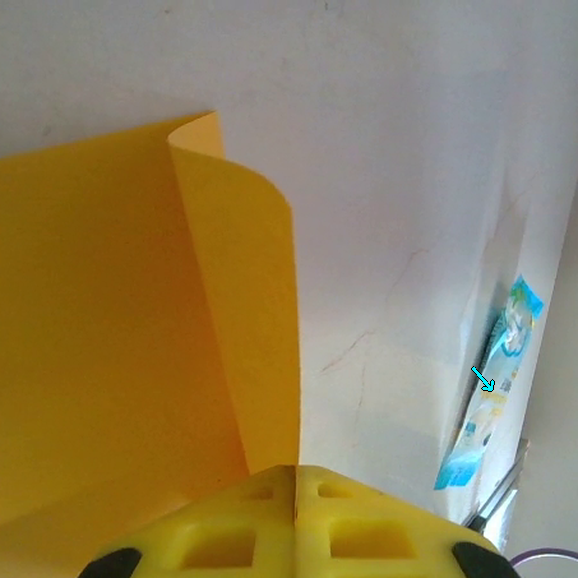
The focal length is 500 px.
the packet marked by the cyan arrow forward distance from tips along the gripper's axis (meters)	0.254
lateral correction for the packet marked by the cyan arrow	right
